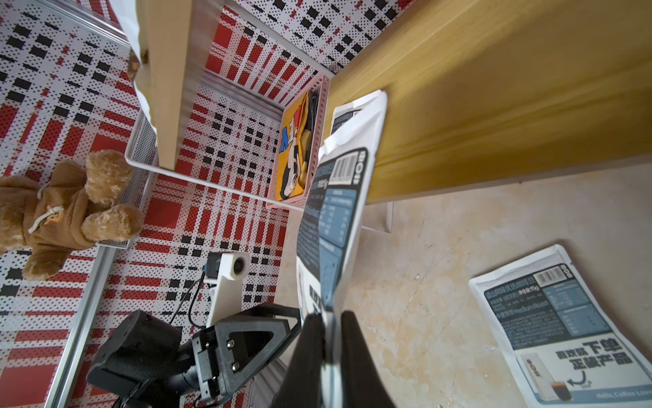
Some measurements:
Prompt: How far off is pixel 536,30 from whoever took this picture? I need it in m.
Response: roughly 0.15 m

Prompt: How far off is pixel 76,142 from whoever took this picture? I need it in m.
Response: roughly 0.54 m

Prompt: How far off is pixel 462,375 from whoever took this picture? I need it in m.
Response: roughly 0.27 m

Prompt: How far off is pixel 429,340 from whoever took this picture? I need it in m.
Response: roughly 0.31 m

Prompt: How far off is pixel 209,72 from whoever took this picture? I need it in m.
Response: roughly 0.71 m

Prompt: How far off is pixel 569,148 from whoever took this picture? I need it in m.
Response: roughly 0.12 m

